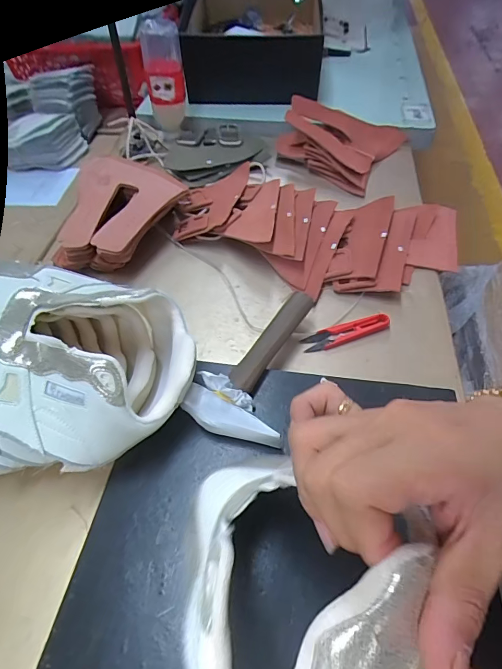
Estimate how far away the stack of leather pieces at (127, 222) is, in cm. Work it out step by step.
Endpoints: (137, 162), (100, 272)
Actual size: about 15.8 cm
Size in the image = sqrt((137 - 100)^2 + (272 - 162)^2) = 116 px
Focal length: about 390 px
Distance = focal length * actual size / size in the image = 390 * 15.8 / 116 = 53.1 cm
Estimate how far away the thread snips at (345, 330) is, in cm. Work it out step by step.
Endpoints: (304, 350), (389, 322)
Actual size: about 10.2 cm
Size in the image = sqrt((389 - 304)^2 + (350 - 322)^2) = 89 px
Distance = focal length * actual size / size in the image = 390 * 10.2 / 89 = 44.7 cm
